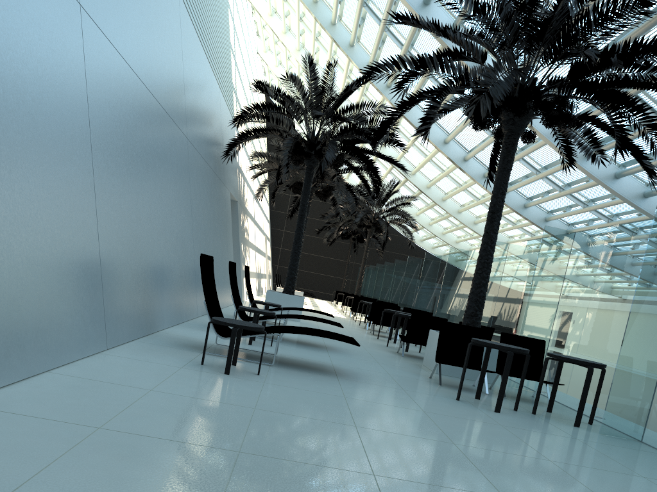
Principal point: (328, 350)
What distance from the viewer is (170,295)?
8.48 metres

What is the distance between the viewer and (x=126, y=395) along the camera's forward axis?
13.4 feet

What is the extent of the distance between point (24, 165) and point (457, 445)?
3.91m

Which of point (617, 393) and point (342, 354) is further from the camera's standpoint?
point (342, 354)

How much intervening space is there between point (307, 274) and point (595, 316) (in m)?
32.3

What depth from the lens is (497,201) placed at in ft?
30.5

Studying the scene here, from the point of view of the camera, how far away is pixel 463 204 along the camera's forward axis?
87.5ft

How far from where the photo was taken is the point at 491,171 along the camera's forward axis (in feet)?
36.4

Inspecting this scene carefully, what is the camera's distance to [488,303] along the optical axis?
11838 mm

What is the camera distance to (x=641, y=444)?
624 cm

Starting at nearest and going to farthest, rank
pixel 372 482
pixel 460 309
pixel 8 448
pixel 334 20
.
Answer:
pixel 8 448, pixel 372 482, pixel 460 309, pixel 334 20

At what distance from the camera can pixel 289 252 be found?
3912 cm

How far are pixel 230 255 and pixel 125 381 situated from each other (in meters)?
11.8

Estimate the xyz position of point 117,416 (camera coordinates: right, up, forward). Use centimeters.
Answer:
(-134, -42, 354)

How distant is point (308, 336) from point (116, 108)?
5.82 m

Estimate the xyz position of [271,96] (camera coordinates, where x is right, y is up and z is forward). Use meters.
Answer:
(-1.35, 5.96, 13.13)

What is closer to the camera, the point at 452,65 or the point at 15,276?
the point at 15,276

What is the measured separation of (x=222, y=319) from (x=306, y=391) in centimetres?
118

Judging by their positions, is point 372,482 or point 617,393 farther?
point 617,393

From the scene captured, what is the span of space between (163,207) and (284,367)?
11.0 feet

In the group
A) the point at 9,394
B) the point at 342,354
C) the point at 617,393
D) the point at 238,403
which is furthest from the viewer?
the point at 342,354

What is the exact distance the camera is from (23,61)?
13.5 feet

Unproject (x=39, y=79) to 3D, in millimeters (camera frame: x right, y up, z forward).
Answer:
(-2257, 2113, 4368)
